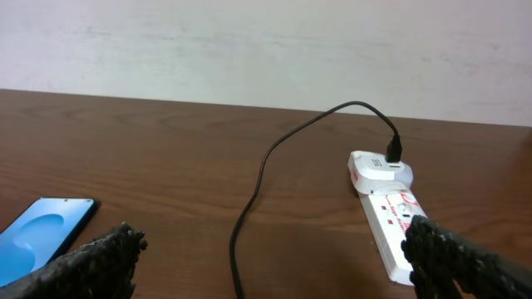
**Question:** How far sideways must you move the gripper to be aligned with the phone (meters)?
**Answer:** Left by 0.236 meters.

**Question:** Does the TCP fall short of the phone after 0.2 meters along its heading?
**Answer:** No.

